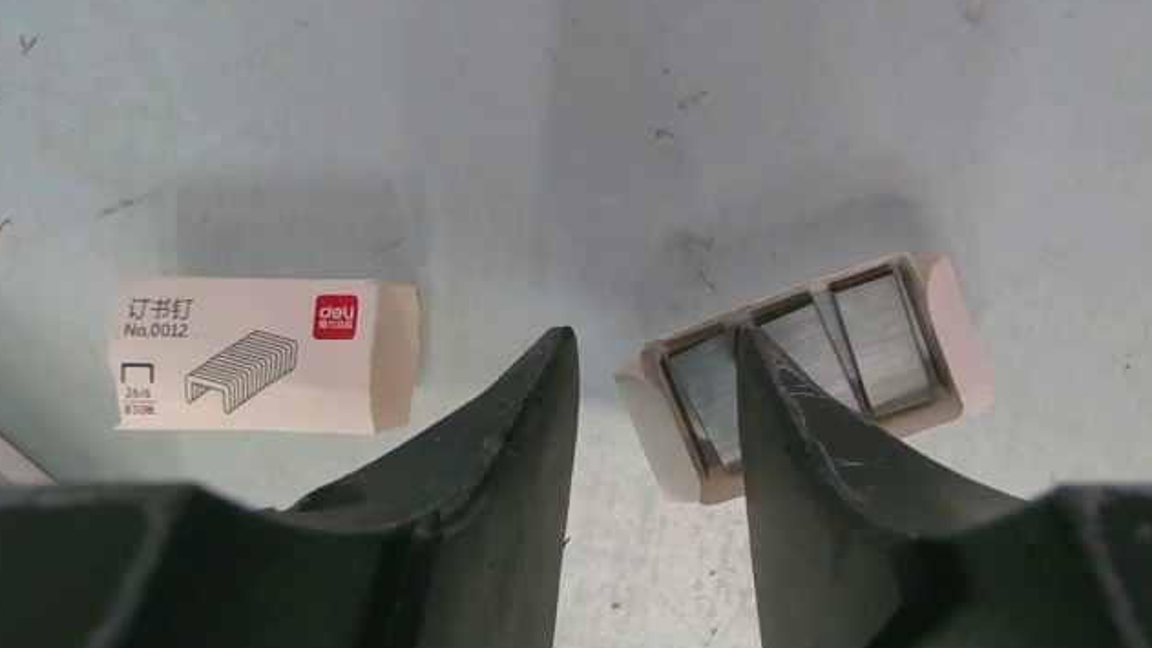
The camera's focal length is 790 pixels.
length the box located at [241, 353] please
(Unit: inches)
2.3 in
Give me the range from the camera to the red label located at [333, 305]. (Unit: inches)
5.8 in
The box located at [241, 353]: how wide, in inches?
1.1 in
